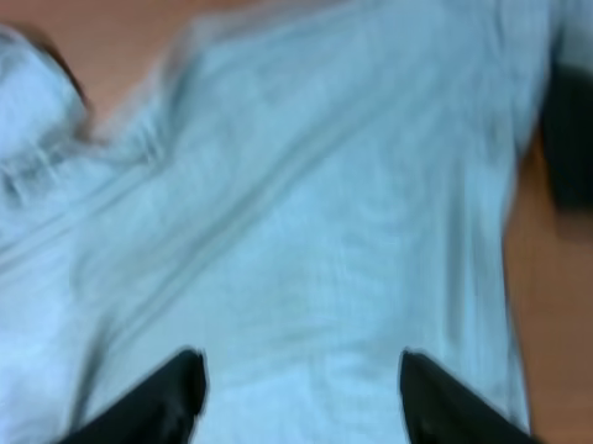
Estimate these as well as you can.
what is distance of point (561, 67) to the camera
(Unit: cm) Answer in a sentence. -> Point (561, 67) is at a depth of 17.2 centimetres.
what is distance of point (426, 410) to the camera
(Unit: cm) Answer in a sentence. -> Point (426, 410) is at a depth of 7.5 centimetres.
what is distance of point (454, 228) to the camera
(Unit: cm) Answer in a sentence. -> Point (454, 228) is at a depth of 20.6 centimetres.
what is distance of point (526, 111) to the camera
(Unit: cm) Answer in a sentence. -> Point (526, 111) is at a depth of 18.1 centimetres.
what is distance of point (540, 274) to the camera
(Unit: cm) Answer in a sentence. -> Point (540, 274) is at a depth of 19.5 centimetres.
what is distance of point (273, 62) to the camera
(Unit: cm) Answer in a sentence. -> Point (273, 62) is at a depth of 22.3 centimetres.
